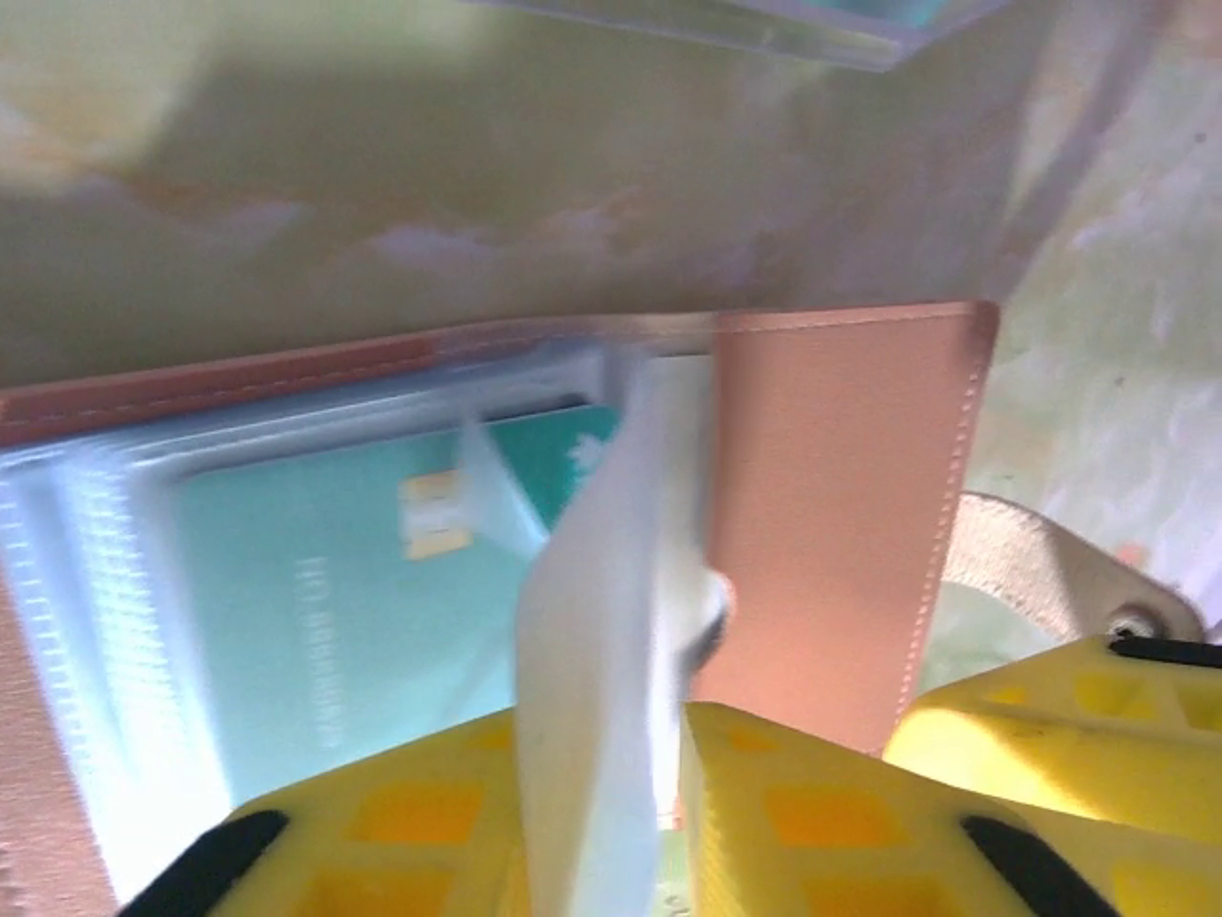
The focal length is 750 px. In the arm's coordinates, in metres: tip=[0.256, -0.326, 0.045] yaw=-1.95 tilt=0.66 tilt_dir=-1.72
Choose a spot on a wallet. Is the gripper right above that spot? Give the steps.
Wallet: pixel (821, 425)
Where the gripper would land: (595, 671)
Gap right in the picture ≈ 0.053 m
Gap up in the picture ≈ 0.022 m
Picture right, in the arm's axes = (cos(yaw), sin(yaw)) = (cos(-1.95), sin(-1.95)) = (-0.370, -0.929)
Picture up, in the arm's axes = (-sin(yaw), cos(yaw)) = (0.929, -0.370)
Move = gap right × picture right + gap up × picture up = 0.053 × (-0.370, -0.929) + 0.022 × (0.929, -0.370) = (0.001, -0.057) m
New position = tip + move = (0.256, -0.326) + (0.001, -0.057) = (0.257, -0.383) m
Length of the move = √(0.001² + (-0.057)²) = 0.057 m
Lined up (within 0.02 m)? 0.057 ≥ 0.02, so no
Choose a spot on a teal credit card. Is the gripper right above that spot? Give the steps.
Teal credit card: pixel (354, 591)
Where the gripper would land: (595, 671)
Gap right in the picture ≈ -0.026 m
Gap up in the picture ≈ 0.016 m
Picture right, in the arm's axes = (cos(yaw), sin(yaw)) = (cos(-1.95), sin(-1.95)) = (-0.370, -0.929)
Picture up, in the arm's axes = (-sin(yaw), cos(yaw)) = (0.929, -0.370)
Move = gap right × picture right + gap up × picture up = -0.026 × (-0.370, -0.929) + 0.016 × (0.929, -0.370) = (0.024, 0.018) m
New position = tip + move = (0.256, -0.326) + (0.024, 0.018) = (0.280, -0.308) m
Length of the move = √(0.024² + 0.018²) = 0.030 m
Lined up (within 0.02 m)? 0.030 ≥ 0.02, so no
